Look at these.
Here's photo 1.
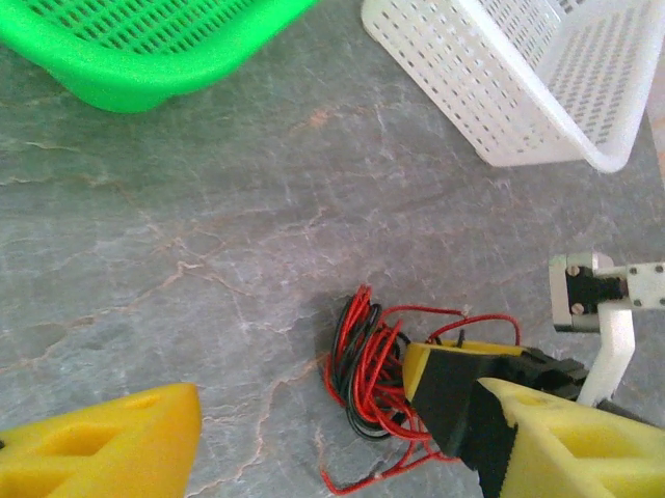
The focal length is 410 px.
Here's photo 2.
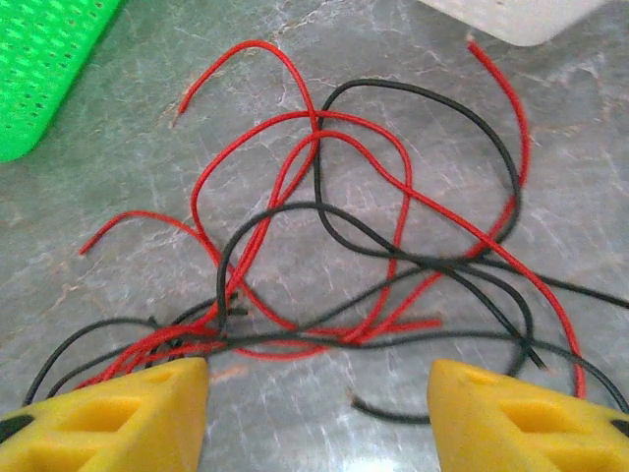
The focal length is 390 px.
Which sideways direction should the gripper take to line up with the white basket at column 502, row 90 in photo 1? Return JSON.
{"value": "right"}
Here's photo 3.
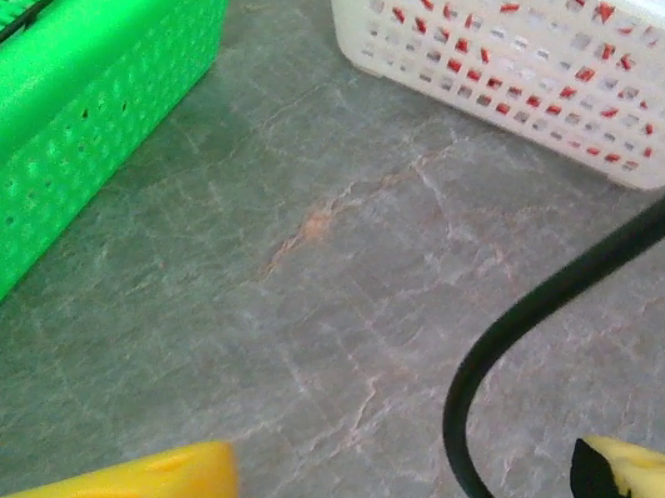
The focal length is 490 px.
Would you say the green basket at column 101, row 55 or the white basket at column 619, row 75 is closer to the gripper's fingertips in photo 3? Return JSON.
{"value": "green basket"}
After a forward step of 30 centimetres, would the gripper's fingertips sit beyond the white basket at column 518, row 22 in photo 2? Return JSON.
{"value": true}
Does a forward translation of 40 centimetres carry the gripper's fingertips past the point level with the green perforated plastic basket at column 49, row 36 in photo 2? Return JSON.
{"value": true}
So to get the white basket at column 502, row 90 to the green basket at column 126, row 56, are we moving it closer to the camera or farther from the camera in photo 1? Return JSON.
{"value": "closer"}
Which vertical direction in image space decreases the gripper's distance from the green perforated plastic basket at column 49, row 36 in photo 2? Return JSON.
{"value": "up"}
